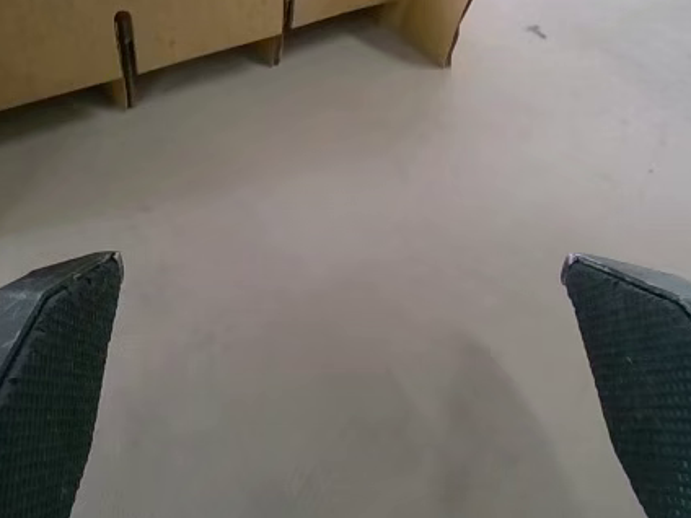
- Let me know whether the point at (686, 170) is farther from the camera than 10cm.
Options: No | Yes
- Yes
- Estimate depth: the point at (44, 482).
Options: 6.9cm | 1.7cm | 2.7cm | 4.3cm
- 6.9cm
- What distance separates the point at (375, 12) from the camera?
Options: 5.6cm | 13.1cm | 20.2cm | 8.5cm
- 20.2cm
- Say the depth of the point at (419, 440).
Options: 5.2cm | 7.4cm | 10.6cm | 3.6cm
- 10.6cm
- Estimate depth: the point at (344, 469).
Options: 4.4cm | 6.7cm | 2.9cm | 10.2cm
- 10.2cm
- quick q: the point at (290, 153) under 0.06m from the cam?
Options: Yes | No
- No
